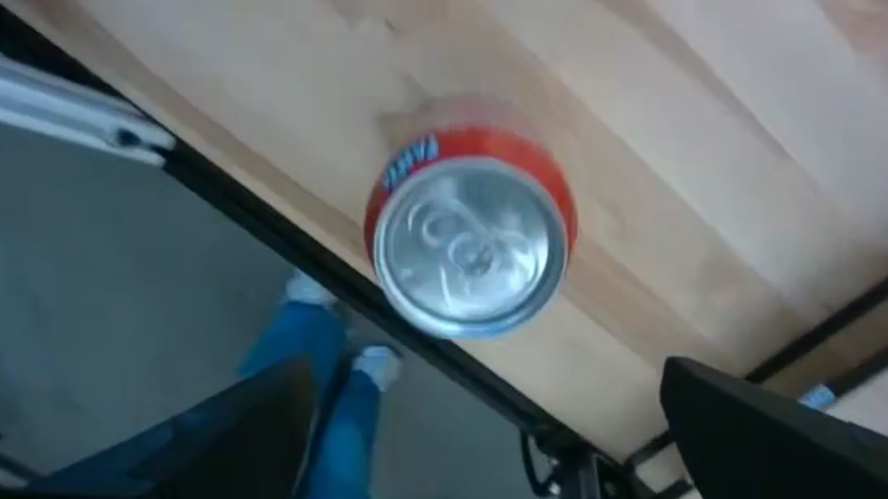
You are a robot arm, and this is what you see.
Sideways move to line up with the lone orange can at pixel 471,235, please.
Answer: left 0.2 cm
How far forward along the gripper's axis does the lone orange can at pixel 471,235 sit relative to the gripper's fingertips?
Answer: 4.9 cm
